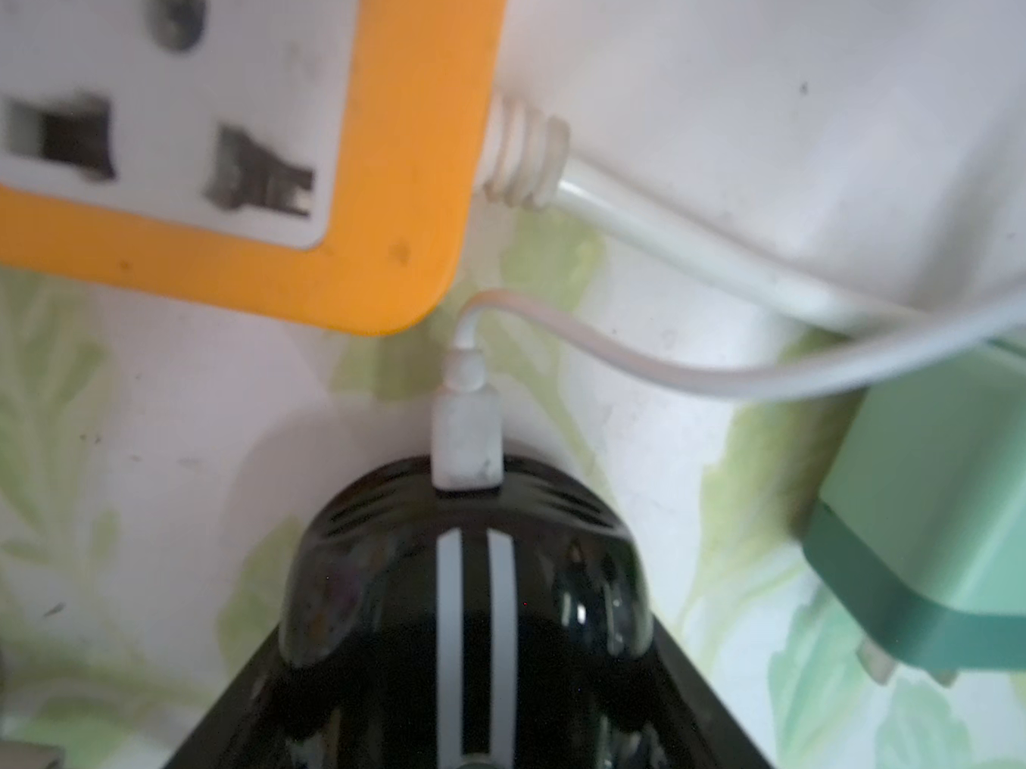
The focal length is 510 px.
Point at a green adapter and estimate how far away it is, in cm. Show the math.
Position in the image: (1007, 540)
Edge pixels: (1008, 340), (1008, 669)
Span in the image = 669 - 340 = 329 px
Actual span ≈ 4.7 cm
Distance from the camera = focal length × actual span / span in the image = 510 × 4.7 / 329 = 7.3 cm
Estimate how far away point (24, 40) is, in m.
0.049
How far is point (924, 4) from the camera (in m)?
0.079
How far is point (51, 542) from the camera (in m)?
0.090
